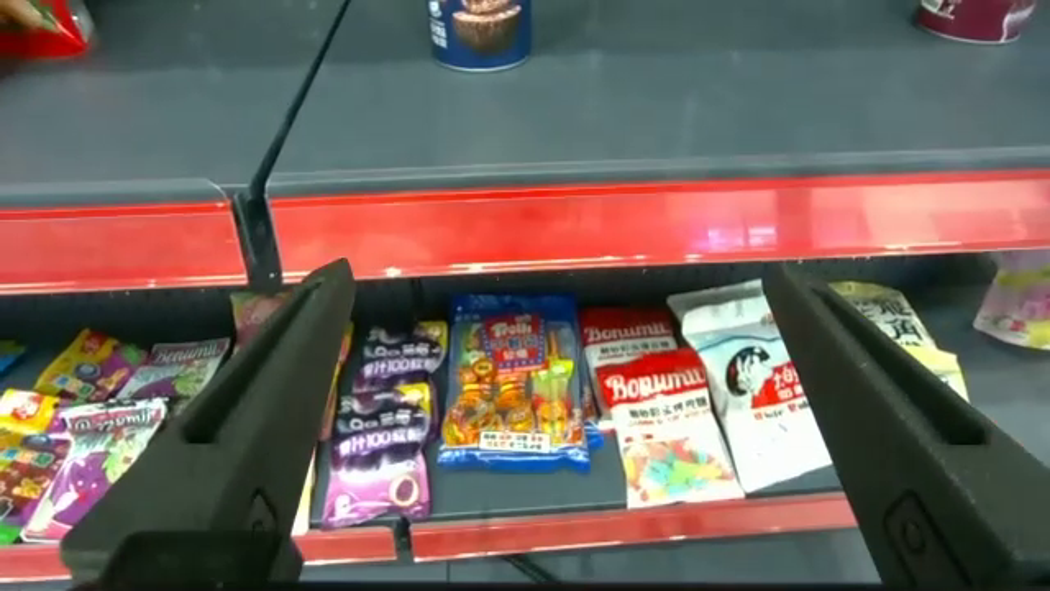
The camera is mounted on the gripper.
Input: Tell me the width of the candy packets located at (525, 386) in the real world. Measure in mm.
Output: about 146 mm
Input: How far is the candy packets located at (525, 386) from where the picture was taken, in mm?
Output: about 609 mm
